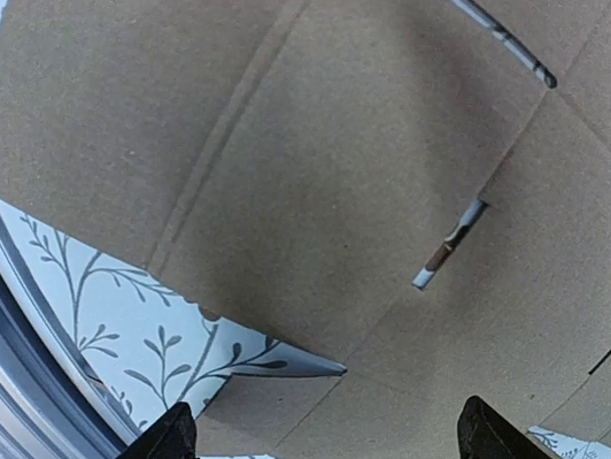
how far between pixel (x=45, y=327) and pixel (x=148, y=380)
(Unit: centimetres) Estimated: 5.4 centimeters.
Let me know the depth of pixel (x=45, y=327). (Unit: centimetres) I'd say 13.1 centimeters.
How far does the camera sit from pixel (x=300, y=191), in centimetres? 9.4 centimeters, roughly.
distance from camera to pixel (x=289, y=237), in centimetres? That's 9.9 centimeters.
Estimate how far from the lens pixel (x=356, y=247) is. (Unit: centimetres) About 10.1 centimeters from the camera.
